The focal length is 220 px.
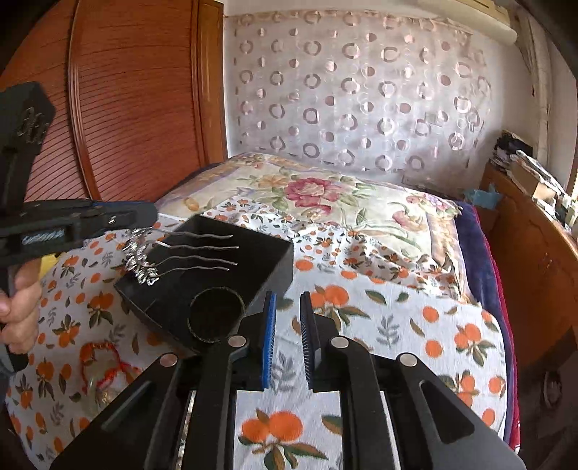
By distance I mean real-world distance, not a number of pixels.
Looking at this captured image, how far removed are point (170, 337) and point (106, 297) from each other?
167mm

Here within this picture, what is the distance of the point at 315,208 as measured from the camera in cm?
89.0

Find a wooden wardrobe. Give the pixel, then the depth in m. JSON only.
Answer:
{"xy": [137, 108], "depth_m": 0.671}

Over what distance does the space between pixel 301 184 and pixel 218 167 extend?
491 mm

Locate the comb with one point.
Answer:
(144,259)

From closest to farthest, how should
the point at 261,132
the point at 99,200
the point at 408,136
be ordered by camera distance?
the point at 99,200 < the point at 408,136 < the point at 261,132

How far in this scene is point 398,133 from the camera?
148.0cm

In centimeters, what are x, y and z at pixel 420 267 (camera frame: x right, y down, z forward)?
(38.0, 6.8, 55.5)

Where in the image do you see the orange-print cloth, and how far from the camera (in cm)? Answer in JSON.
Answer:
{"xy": [397, 325], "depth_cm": 19.0}

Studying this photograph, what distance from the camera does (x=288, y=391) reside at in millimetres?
148

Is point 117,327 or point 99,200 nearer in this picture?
point 117,327

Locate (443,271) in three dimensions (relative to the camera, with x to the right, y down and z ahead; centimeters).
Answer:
(48.0, 8.4, 56.1)

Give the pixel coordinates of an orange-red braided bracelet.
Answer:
(105, 361)

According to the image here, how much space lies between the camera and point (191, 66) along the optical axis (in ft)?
2.691

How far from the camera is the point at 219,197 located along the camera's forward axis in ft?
2.971

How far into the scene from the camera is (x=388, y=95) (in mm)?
1323

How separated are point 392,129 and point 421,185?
1.740 feet

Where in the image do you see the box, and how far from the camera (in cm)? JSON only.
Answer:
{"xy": [274, 253], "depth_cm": 20.8}

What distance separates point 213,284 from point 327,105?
1.832 meters

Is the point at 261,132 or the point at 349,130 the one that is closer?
the point at 349,130

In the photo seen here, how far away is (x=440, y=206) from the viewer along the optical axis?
931mm

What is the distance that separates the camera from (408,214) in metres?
0.861
